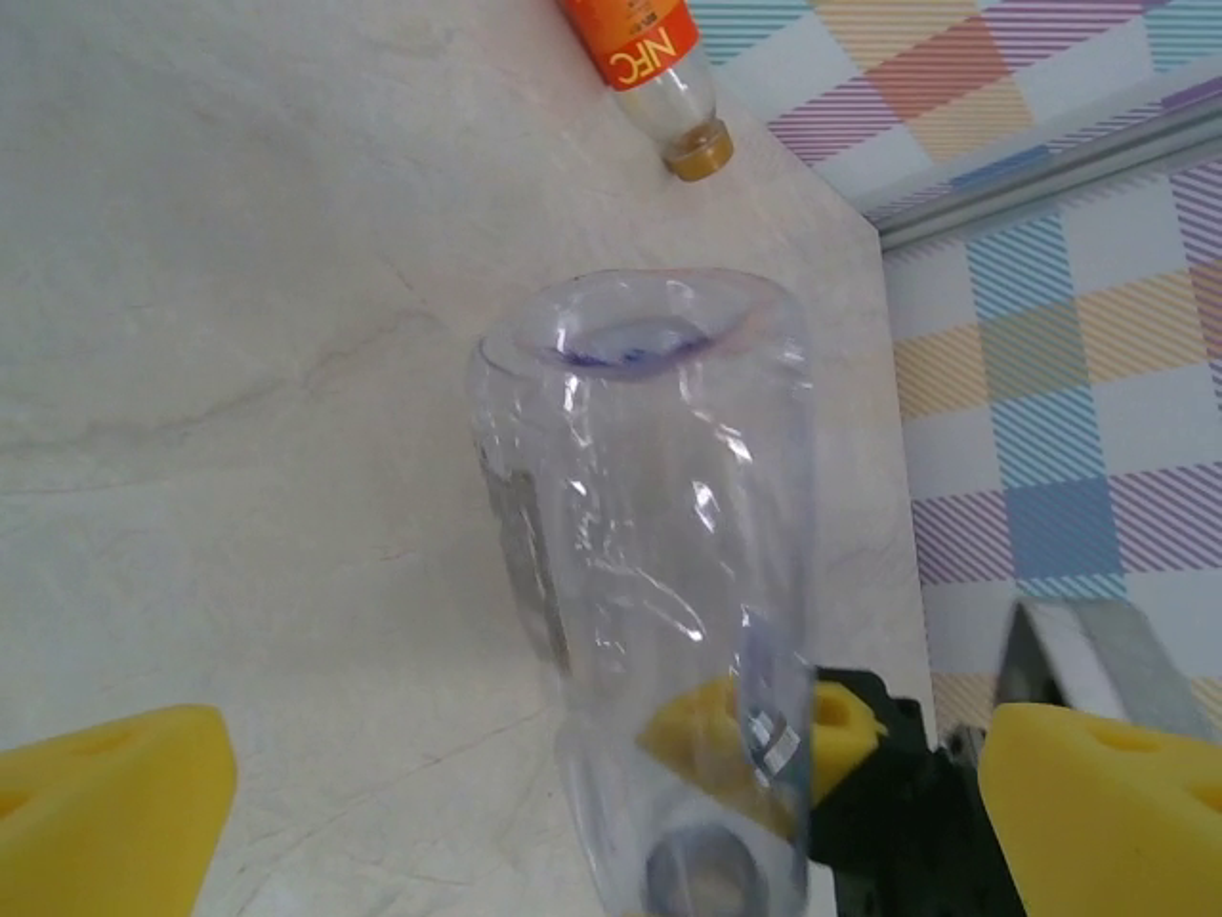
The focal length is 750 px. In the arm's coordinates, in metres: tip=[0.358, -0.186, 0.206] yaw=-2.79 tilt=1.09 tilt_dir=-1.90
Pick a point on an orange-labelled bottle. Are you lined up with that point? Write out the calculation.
Orange-labelled bottle: at (642, 42)
Where the gripper would land if lowered straight down: (93, 719)
Gap right in the picture ≈ 0.187 m
Gap up in the picture ≈ 0.348 m
Picture right, in the arm's axes = (cos(yaw), sin(yaw)) = (cos(-2.79), sin(-2.79)) = (-0.939, -0.344)
Picture up, in the arm's axes = (-sin(yaw), cos(yaw)) = (0.344, -0.939)
Move = gap right * picture right + gap up * picture up = 0.187 * (-0.939, -0.344) + 0.348 * (0.344, -0.939) = (-0.056, -0.391) m
Goal = tip + move = (0.358, -0.186) + (-0.056, -0.391) = (0.302, -0.577) m
Distance to move = sqrt((-0.056)^2 + (-0.391)^2) = 0.395 m
Lined up (within 0.02 m)? 0.395 >= 0.02, so no
